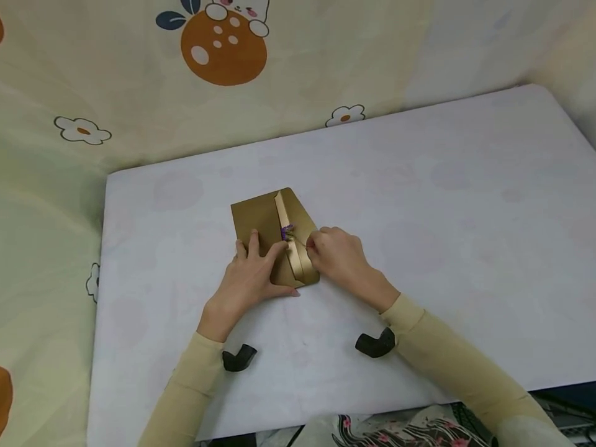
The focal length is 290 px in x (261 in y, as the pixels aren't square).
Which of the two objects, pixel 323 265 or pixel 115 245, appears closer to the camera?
pixel 323 265

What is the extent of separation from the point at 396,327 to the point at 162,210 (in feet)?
1.673

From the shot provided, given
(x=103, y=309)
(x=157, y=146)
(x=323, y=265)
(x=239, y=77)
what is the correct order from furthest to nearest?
1. (x=157, y=146)
2. (x=103, y=309)
3. (x=239, y=77)
4. (x=323, y=265)

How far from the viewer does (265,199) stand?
1.921 feet

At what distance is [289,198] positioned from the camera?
574 mm

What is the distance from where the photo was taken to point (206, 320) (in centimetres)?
41.2

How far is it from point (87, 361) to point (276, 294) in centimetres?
35.6

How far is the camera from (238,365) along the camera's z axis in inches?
17.10

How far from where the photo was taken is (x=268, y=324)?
507 millimetres

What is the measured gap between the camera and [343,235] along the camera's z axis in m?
0.452

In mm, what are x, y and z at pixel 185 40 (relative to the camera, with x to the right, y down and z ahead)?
(-171, -310, 437)

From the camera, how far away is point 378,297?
1.321ft

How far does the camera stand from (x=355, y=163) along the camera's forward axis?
60.3 cm

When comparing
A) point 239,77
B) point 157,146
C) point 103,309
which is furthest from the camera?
point 157,146

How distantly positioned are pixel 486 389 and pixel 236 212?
48.9 cm

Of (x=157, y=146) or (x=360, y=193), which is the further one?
(x=157, y=146)

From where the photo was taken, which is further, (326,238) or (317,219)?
(317,219)

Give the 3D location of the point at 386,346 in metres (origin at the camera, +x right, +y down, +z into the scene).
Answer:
(0.119, 0.185, 0.393)

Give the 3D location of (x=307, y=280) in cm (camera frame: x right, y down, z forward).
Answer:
(1.7, 11.3, 52.2)

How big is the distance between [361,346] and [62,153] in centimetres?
65.4

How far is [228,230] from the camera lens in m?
0.582

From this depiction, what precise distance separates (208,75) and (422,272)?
1.703ft

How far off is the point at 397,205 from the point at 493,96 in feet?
1.334
